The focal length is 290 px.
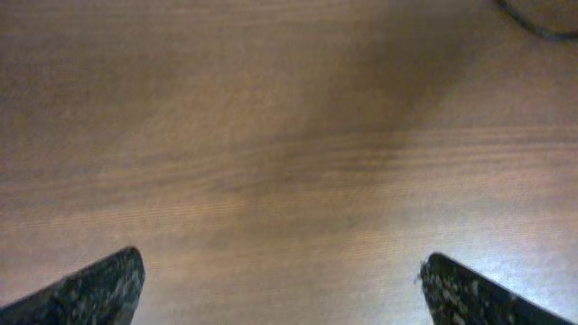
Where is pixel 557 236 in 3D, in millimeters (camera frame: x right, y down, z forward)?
(277, 76, 301)

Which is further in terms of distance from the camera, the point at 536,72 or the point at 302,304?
the point at 536,72

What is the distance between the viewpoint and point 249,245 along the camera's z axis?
0.28 meters

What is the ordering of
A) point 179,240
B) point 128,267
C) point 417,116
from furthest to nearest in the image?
1. point 417,116
2. point 179,240
3. point 128,267

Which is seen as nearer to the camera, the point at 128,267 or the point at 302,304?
the point at 128,267

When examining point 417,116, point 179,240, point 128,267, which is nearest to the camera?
point 128,267

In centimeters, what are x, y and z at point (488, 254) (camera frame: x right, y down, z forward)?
(20.1, 9.2, 29.4)

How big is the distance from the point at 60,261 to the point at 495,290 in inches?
12.97

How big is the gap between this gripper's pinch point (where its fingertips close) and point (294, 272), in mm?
197

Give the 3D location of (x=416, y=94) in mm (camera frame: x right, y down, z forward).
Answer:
(133, -72, 307)

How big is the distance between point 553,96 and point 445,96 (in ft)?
0.40

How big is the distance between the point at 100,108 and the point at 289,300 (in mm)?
259

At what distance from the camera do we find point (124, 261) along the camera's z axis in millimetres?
83

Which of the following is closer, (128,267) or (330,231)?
(128,267)

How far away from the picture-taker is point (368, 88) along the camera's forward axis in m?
0.30

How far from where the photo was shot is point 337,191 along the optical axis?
290mm

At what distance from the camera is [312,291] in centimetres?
27.8

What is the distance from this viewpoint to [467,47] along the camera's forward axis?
0.32 meters

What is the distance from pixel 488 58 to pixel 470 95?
0.05 metres

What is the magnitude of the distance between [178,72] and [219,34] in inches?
2.24

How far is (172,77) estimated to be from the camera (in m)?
0.29

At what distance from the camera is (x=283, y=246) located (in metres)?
0.28

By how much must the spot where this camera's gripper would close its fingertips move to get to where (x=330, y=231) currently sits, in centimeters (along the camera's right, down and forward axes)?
(4.1, 3.3, 19.0)

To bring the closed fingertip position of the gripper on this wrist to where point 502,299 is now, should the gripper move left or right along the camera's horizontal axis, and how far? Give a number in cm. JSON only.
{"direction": "right", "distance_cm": 4.9}

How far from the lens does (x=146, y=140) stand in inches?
11.12

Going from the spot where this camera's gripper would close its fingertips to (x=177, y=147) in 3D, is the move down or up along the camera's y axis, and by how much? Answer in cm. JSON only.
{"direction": "up", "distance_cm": 4.9}

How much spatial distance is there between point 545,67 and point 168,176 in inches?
16.43
